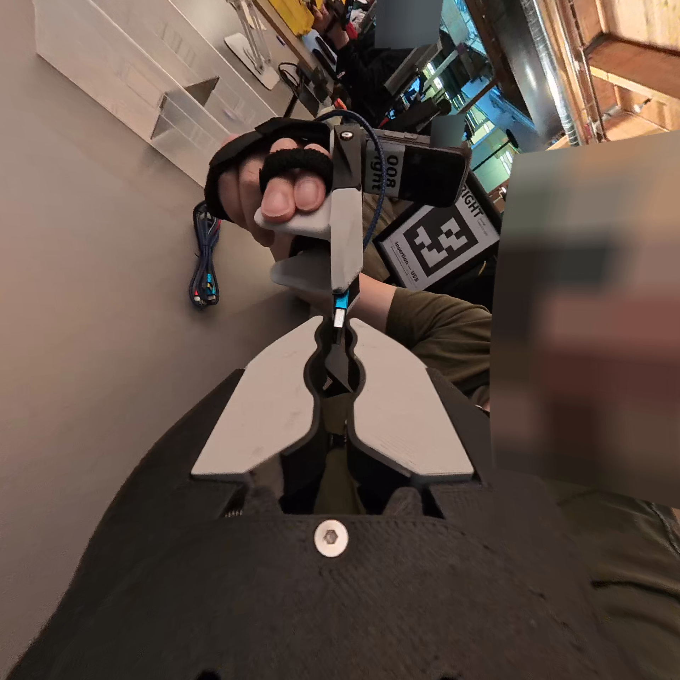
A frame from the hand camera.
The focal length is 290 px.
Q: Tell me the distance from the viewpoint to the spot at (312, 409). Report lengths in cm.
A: 8.0 centimeters
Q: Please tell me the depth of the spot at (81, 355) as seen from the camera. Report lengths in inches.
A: 9.6 inches
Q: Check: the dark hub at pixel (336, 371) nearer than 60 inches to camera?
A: yes
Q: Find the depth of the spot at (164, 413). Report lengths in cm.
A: 27.0 centimeters
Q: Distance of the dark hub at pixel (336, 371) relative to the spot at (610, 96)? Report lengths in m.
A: 7.369 meters
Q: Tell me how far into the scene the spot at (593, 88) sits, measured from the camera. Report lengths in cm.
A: 449.9 centimeters
